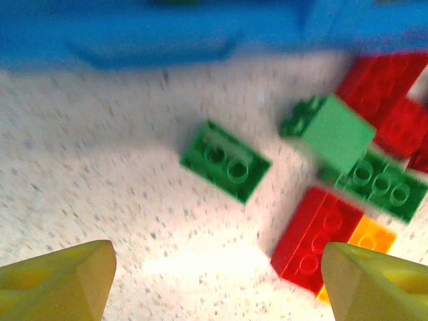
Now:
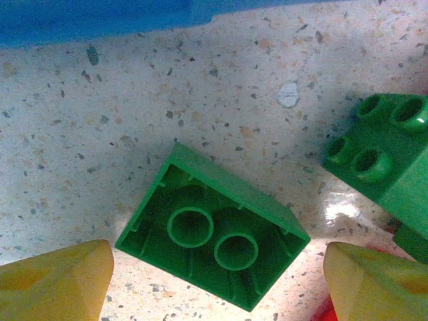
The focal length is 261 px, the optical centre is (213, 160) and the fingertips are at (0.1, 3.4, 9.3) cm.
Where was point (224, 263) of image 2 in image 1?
[231, 179]
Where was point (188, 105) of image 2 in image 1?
[211, 104]
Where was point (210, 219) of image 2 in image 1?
[226, 152]
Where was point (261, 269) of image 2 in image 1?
[249, 185]
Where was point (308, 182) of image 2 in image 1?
[272, 146]
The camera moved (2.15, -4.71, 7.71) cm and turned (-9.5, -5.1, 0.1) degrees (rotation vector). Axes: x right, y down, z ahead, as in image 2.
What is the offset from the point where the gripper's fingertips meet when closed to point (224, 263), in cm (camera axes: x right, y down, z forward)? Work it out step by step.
Match in image 1: (231, 179)
Lens distortion: small
Corrected for the turn = (231, 179) rotated by (9.5, 5.1, -0.1) degrees = (255, 136)
Disparity in y = 136 − 263 = -127 px
Pixels from centre = 136 − 160 = -24 px
Depth = (focal length × move down − pixels from centre × move ahead) / disparity = (261 × (-4.71) − (-24) × 7.71) / (-127) = (-1229.31 − (-185.04)) / (-127) = -1044.27 / (-127) = 8.2 cm
Right of the camera = (x − centre x) × depth / focal length = (224 − 213) × 8.2 / 261 = 0.3 cm
Down from the camera = (y − centre y) × depth / focal length = (263 − 160) × 8.2 / 261 = 3.2 cm
Offset = (right, down, depth) − fingertips = (0.3, 3.2, 8.2) − (0.1, 3.4, 9.3) = (0.2, -0.2, -1.1) cm
Between the fingers? yes
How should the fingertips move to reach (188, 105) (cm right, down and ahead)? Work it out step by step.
Match in image 1: (211, 104)
Lens distortion: small
Corrected for the turn = (211, 104) rotated by (9.5, 5.1, -0.1) degrees = (235, 56)
Disparity in y = 56 − 105 = -49 px
Pixels from centre = 56 − 160 = -104 px
Depth = (focal length × move down − pixels from centre × move ahead) / disparity = (261 × (-4.71) − (-104) × 7.71) / (-49) = (-1229.31 − (-801.84)) / (-49) = -427.47 / (-49) = 8.7 cm
Right of the camera = (x − centre x) × depth / focal length = (188 − 213) × 8.7 / 261 = -0.8 cm
Down from the camera = (y − centre y) × depth / focal length = (105 − 160) × 8.7 / 261 = -1.8 cm
Offset = (right, down, depth) − fingertips = (-0.8, -1.8, 8.7) − (0.1, 3.4, 9.3) = (-0.9, -5.2, -0.6) cm
Between the fingers? no
